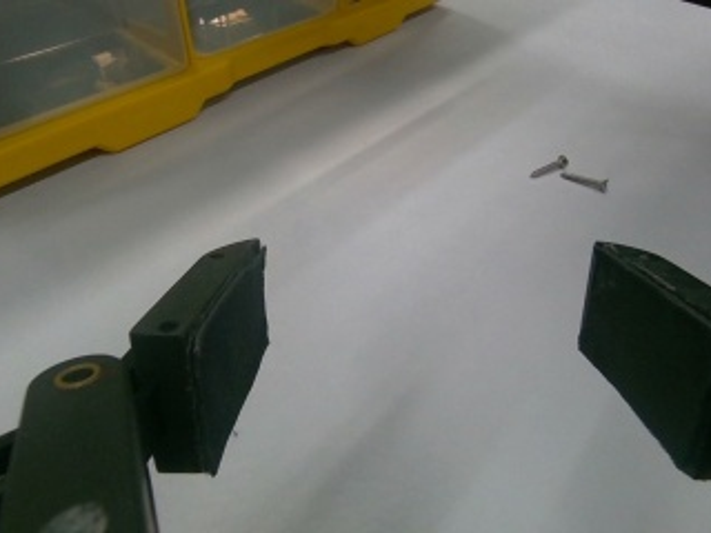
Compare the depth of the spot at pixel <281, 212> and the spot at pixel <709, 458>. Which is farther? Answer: the spot at pixel <281, 212>
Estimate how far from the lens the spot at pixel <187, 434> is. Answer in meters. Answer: 0.071 meters
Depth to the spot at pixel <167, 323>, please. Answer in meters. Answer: 0.071 meters
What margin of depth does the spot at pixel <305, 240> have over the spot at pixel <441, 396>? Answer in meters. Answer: 0.048 meters
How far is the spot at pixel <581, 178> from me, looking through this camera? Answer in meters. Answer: 0.259 meters
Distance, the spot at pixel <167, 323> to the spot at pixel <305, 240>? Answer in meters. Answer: 0.148 meters
